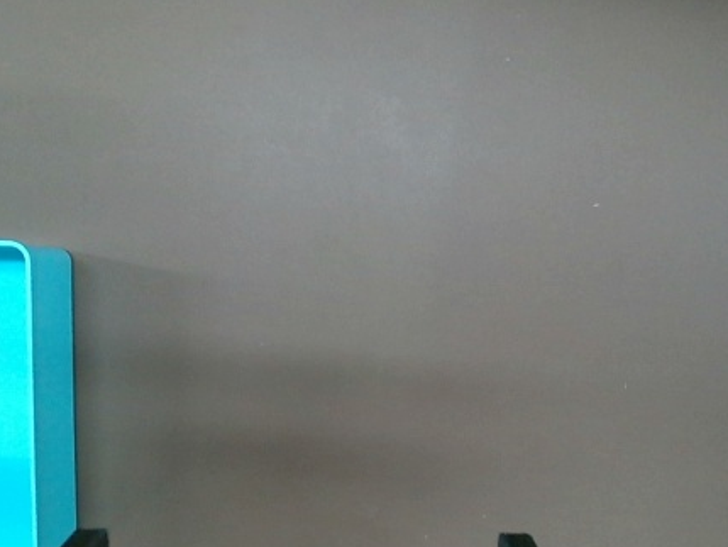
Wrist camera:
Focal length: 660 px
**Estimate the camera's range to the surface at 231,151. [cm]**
Roughly 59.0 cm.

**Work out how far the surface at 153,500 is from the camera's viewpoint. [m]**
Roughly 0.606 m.

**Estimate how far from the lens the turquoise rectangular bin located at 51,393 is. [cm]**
Roughly 53.9 cm.

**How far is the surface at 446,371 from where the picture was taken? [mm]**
Roughly 611 mm.

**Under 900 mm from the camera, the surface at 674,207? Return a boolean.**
True

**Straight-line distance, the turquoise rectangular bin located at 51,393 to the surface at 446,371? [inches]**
Roughly 13.6 in.

